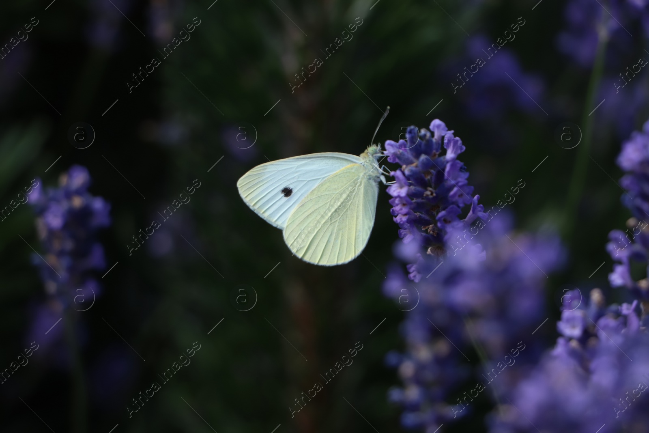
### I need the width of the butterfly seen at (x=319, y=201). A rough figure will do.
~3 centimetres

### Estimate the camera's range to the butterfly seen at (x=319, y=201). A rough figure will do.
~19 centimetres

